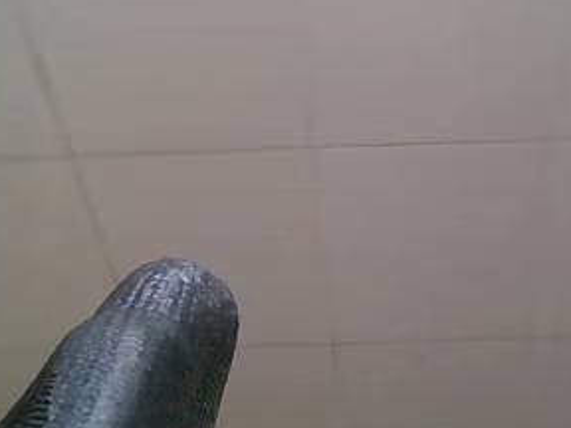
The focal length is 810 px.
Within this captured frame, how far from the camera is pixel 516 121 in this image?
24.02 inches

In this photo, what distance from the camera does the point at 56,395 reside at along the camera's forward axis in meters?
0.07

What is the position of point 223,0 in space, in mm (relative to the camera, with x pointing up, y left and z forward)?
(147, 42, 570)

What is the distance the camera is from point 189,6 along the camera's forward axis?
1.891 ft

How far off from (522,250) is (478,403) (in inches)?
9.49

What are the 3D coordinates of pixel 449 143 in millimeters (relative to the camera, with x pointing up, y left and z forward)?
(55, -130, 632)

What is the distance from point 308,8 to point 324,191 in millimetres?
171

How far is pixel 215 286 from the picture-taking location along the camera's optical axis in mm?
99

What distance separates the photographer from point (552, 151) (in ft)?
2.05

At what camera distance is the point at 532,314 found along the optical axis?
76.4 cm

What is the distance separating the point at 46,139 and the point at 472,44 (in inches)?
13.71

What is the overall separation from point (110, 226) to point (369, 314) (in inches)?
10.06

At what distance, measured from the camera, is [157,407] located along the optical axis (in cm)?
7.3

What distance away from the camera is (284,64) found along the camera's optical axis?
1.970 ft

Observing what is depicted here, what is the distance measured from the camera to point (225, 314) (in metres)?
0.10

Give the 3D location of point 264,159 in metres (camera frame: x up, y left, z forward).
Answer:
(0.043, 0.016, 0.665)
